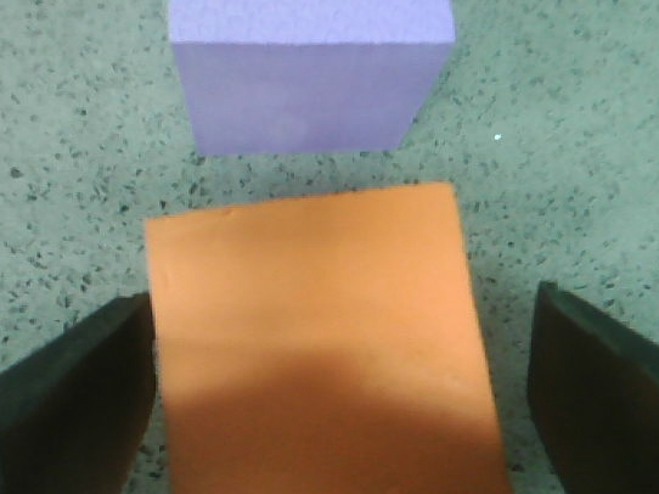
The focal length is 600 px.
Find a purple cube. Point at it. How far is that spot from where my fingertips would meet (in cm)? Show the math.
Where the fingertips would meet: pixel (339, 367), depth ≈ 11.6 cm
Purple cube: pixel (311, 35), depth ≈ 11.9 cm
Forward = object depth - fingertip depth = 11.9 - 11.6 = 0.3 cm
Right of the fingertips ≈ -0.5 cm
Down from the fingertips ≈ -6.5 cm
Straight-line distance = sqrt(forward^2 + right^2 + down^2) = sqrt(0.3^2 + (-0.5)^2 + (-6.5)^2) = 6.5 cm
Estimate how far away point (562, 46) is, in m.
0.201
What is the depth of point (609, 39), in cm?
20.4
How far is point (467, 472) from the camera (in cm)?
9.7
